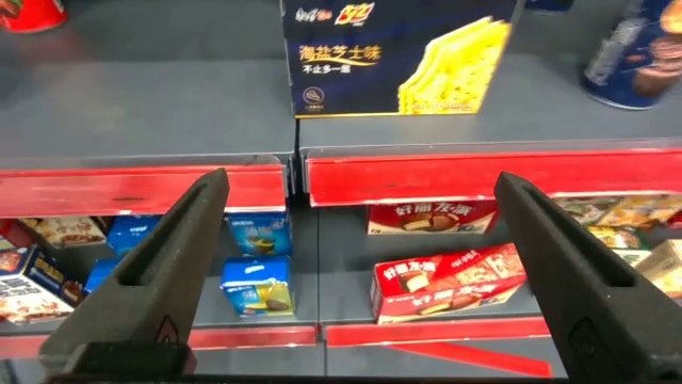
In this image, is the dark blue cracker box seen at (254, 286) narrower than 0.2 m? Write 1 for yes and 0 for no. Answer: 1
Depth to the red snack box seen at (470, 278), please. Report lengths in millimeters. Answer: 482 mm.
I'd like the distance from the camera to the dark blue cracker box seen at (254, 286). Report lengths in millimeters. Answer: 469 mm.
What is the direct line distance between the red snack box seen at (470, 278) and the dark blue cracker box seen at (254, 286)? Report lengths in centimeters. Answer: 29.8 cm.
